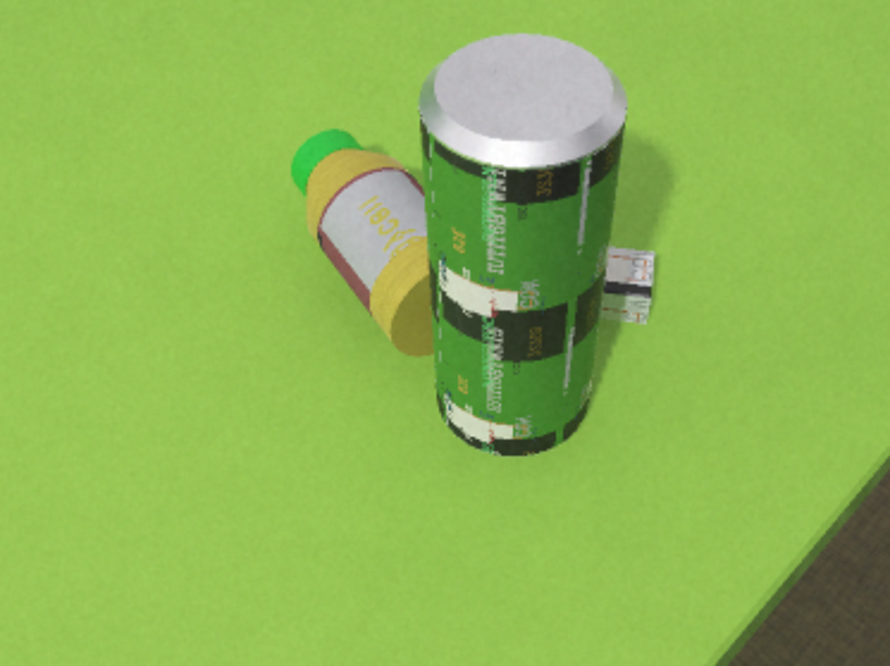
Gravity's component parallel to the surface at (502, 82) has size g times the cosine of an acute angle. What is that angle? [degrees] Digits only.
90
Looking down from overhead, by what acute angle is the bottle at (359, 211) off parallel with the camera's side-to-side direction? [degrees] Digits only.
59
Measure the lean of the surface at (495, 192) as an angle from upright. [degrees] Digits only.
0
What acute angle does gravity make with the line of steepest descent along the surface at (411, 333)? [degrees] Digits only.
0
